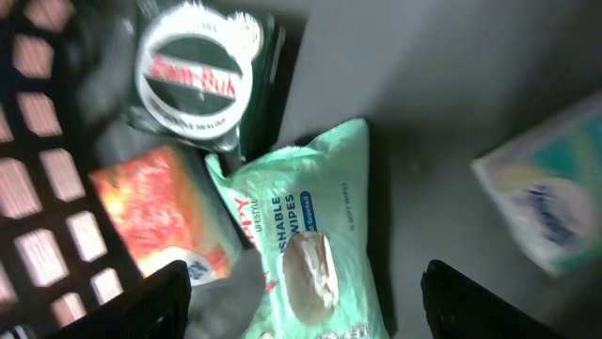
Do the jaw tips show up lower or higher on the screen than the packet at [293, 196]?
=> In the image, the jaw tips appear lower than the packet at [293, 196].
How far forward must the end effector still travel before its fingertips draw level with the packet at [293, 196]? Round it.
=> About 4cm along the axis.
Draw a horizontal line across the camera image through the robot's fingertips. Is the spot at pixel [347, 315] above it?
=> No.
